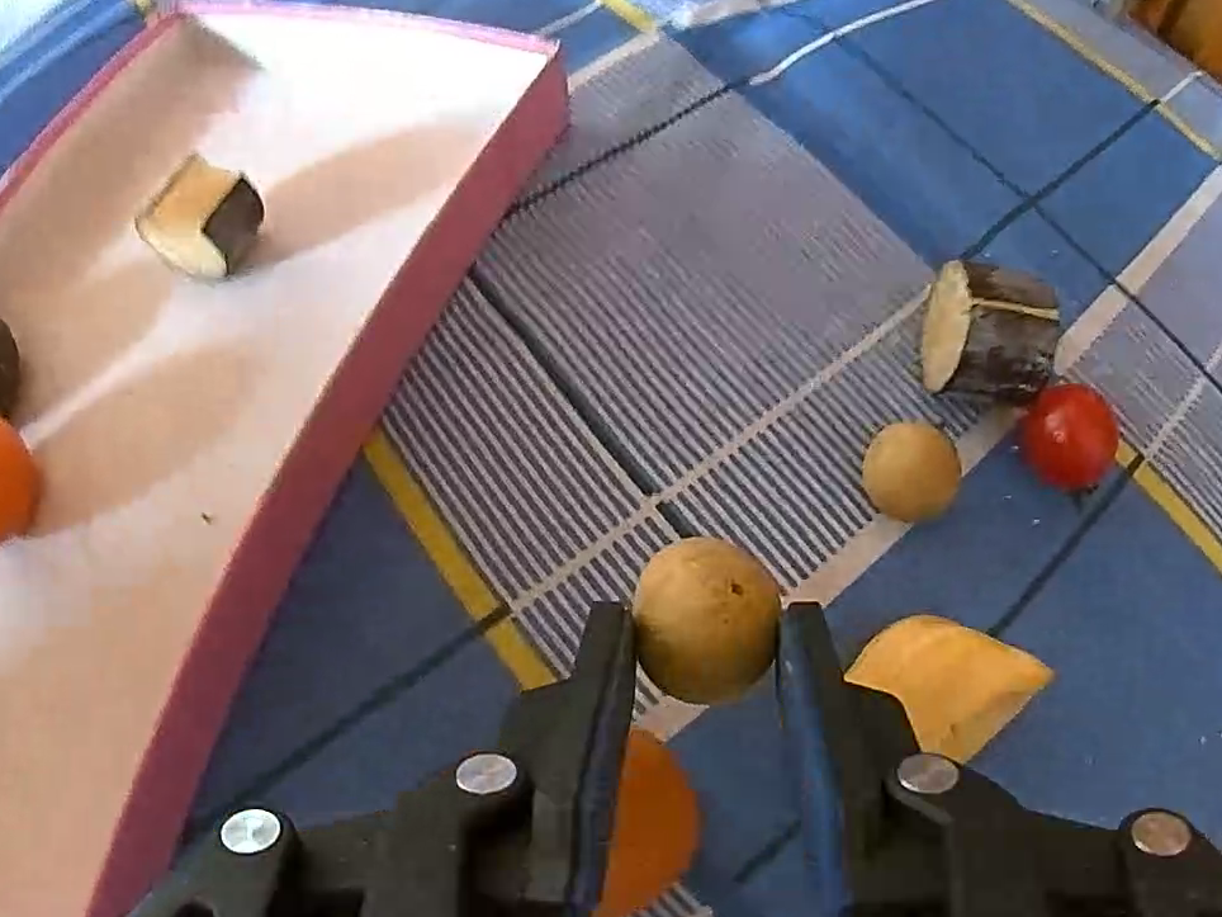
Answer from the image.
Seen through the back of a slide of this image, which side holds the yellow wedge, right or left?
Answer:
left
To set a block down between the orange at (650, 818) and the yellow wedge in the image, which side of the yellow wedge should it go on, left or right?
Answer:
left
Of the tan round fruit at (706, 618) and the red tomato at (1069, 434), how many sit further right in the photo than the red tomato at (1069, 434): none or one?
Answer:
none
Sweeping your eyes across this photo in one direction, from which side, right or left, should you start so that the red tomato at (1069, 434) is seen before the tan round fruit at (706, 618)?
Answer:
right
